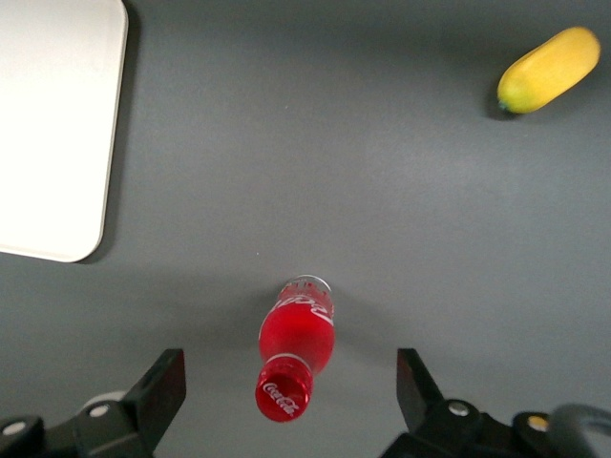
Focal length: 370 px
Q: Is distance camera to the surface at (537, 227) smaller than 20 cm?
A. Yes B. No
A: B
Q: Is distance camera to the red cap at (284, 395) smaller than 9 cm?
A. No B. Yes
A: A
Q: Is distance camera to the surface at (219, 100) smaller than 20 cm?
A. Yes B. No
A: B
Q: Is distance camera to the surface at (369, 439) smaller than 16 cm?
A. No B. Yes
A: A
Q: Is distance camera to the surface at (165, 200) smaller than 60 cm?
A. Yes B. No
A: A
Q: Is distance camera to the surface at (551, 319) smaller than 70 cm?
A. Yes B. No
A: A
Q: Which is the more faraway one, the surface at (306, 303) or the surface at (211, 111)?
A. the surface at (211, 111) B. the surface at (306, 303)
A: A
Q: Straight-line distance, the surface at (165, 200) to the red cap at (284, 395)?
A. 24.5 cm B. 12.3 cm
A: A
